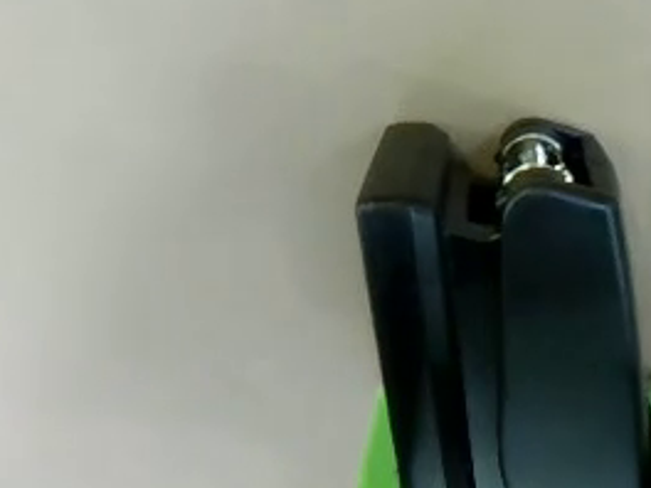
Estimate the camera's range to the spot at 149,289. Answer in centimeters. 15.8 centimeters
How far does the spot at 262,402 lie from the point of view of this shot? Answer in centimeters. 16.3 centimeters
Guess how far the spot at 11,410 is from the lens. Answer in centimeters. 18.0 centimeters
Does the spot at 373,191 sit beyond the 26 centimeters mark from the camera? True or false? false
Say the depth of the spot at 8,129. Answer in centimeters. 15.0 centimeters
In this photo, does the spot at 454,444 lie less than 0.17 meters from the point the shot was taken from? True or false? true
